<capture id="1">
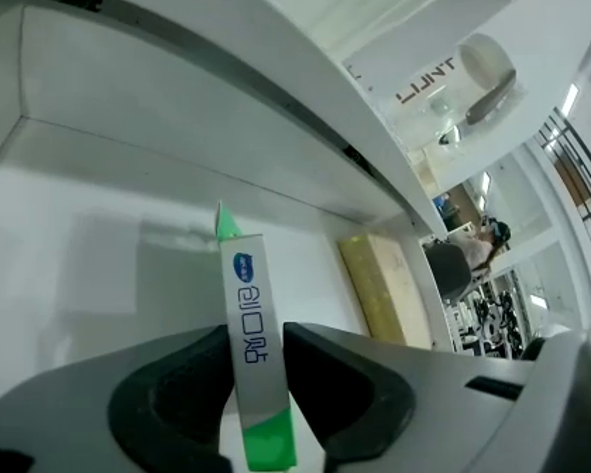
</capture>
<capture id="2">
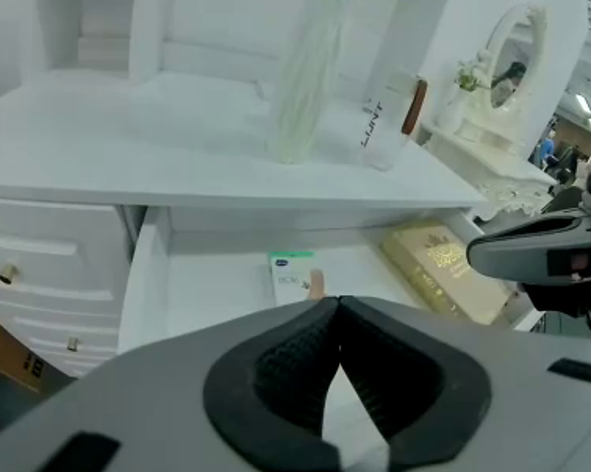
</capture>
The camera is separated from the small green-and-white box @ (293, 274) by 0.316 m.
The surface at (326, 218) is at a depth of 0.398 m.
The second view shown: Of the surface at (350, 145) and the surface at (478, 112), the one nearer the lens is the surface at (350, 145).
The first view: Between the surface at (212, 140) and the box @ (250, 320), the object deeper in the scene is the surface at (212, 140).
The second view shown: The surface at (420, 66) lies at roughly 0.490 m from the camera.
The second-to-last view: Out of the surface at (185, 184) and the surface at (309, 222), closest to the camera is the surface at (185, 184).
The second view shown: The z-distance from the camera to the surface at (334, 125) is 0.468 m.
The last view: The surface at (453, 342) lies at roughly 0.061 m from the camera.
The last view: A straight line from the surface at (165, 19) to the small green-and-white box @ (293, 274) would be 0.714 m long.
